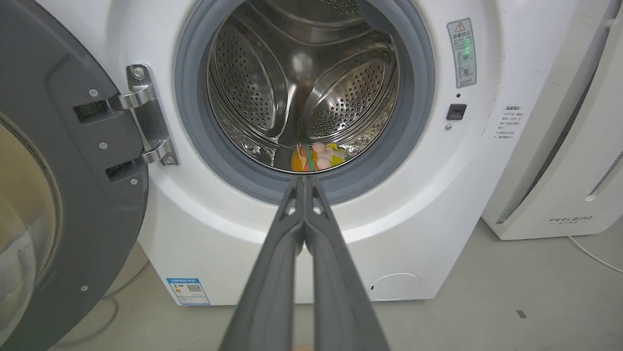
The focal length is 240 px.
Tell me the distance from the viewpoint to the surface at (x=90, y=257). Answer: The camera is 29.1 centimetres from the surface at (x=90, y=257).
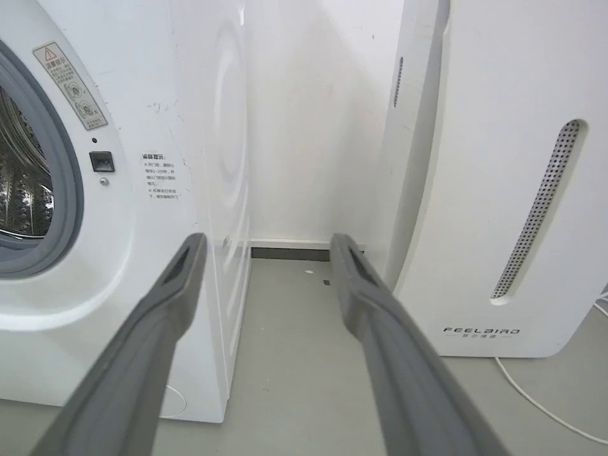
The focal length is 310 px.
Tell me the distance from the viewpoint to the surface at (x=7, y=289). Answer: The camera is 38.4 centimetres from the surface at (x=7, y=289).
